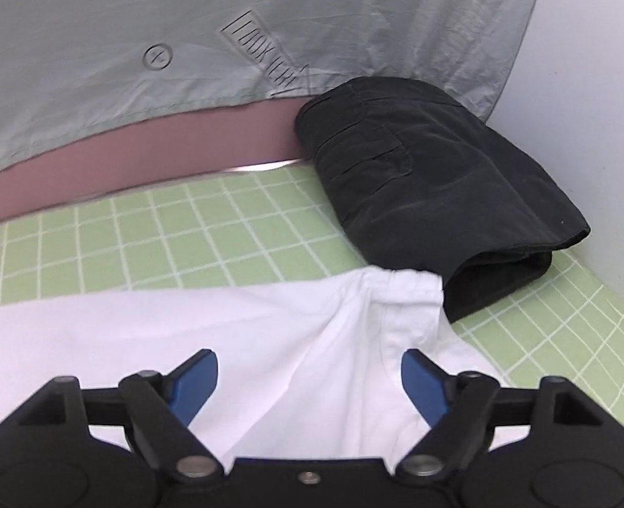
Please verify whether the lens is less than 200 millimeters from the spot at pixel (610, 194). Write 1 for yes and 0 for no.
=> 0
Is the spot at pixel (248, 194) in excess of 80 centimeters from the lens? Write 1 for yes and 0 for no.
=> 0
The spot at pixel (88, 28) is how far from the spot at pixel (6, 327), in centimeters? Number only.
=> 26.7
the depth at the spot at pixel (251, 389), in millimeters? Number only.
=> 234
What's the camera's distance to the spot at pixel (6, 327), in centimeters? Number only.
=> 22.1
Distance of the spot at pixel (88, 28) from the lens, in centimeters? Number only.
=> 26.7
